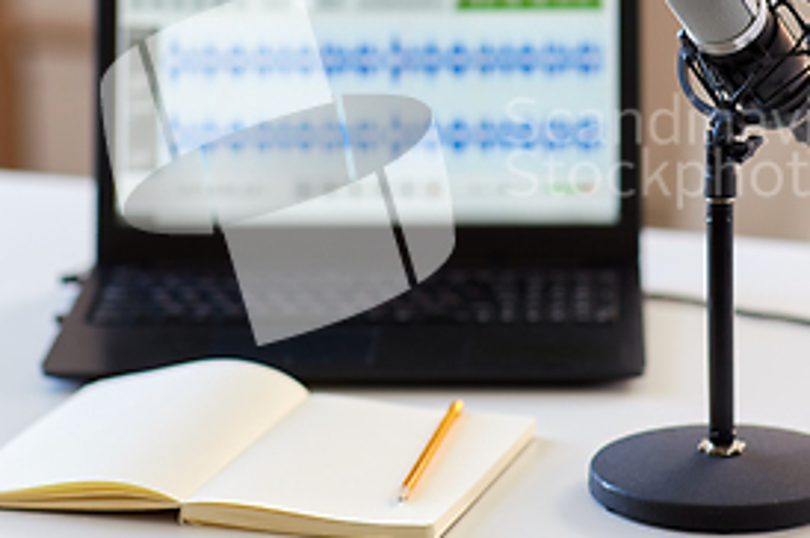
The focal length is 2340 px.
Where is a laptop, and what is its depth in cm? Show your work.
Pixel: (489, 143)
Edge pixels: (99, 155), (631, 131)
Span in the image = sqrt((631 - 99)^2 + (155 - 131)^2) = 533 px
Physical span: about 36.1 cm
Distance from the camera = focal length * physical span / span in the image = 2340 * 36.1 / 533 = 158.5 cm
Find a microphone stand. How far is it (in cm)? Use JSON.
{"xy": [719, 447], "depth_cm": 128.0}
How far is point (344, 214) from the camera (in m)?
1.608
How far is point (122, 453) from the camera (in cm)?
128.3
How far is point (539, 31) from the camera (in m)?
1.592
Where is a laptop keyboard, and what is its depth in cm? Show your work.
Pixel: (406, 308)
Edge pixels: (99, 297), (619, 297)
Span in the image = 619 - 99 = 520 px
Physical span: about 34.0 cm
Distance from the camera = focal length * physical span / span in the image = 2340 * 34.0 / 520 = 153.0 cm
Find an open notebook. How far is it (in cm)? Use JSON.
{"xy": [249, 456], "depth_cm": 130.3}
